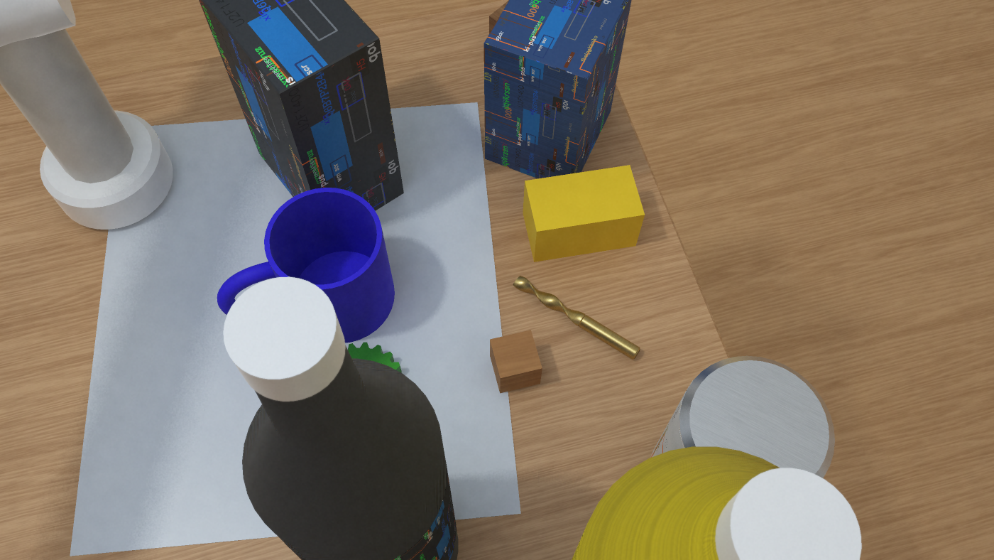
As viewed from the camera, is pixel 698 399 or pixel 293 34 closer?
pixel 698 399

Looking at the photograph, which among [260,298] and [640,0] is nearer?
[260,298]

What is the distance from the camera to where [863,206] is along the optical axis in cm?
155.3

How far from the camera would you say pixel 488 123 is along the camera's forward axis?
1.943 ft

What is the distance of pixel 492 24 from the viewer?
0.659 m

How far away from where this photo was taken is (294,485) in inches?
11.99

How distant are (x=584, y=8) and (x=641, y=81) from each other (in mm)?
1176

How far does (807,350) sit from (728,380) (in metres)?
1.062

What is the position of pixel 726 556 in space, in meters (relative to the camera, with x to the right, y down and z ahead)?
(0.054, 0.066, 0.214)

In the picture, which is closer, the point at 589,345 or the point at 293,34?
the point at 293,34

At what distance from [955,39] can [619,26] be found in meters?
1.457

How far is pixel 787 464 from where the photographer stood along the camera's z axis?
1.380 feet

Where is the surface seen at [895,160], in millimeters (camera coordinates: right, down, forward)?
(705, -211, 1597)

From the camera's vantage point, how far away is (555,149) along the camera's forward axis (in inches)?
23.03

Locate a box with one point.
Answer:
(311,93)

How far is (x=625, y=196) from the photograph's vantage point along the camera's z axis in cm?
57.1

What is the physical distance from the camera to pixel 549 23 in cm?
53.2

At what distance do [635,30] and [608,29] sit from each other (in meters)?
1.260
